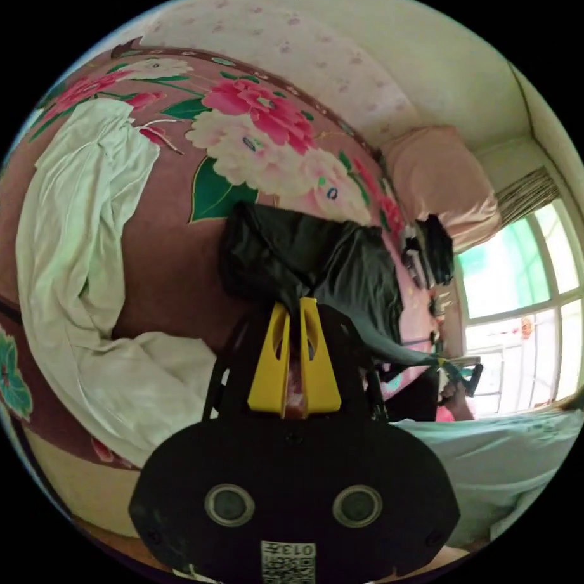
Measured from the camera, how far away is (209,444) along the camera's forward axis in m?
0.04

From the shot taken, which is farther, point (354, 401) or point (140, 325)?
point (140, 325)

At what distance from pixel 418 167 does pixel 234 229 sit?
155.1cm

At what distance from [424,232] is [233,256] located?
38.55 inches

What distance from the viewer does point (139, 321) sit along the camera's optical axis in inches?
6.98

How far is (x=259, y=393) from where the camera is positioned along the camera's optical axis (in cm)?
6.4

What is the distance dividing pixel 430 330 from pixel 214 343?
4.299 ft

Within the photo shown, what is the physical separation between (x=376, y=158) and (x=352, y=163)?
80.8 centimetres

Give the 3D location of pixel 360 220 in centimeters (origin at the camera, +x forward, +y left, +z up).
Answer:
(61.4, -25.5, 26.9)

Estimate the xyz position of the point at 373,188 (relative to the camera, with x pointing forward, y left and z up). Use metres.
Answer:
(0.851, -0.455, 0.587)

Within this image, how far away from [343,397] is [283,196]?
430mm

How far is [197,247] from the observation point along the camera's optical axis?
24.7cm

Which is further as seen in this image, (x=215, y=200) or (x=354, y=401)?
(x=215, y=200)

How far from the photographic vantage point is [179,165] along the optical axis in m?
0.25

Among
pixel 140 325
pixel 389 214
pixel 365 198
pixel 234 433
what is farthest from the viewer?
pixel 389 214

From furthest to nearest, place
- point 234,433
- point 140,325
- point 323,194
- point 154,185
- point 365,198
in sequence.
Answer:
point 365,198 → point 323,194 → point 154,185 → point 140,325 → point 234,433

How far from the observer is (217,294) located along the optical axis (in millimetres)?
250

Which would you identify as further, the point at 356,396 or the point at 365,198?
the point at 365,198

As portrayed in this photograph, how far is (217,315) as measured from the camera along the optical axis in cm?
24.3

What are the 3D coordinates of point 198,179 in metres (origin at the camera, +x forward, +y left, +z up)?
(0.271, 0.175, 0.210)

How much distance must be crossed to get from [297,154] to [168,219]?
0.47 metres

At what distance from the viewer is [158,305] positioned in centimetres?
19.7

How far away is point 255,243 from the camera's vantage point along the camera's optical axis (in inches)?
12.08
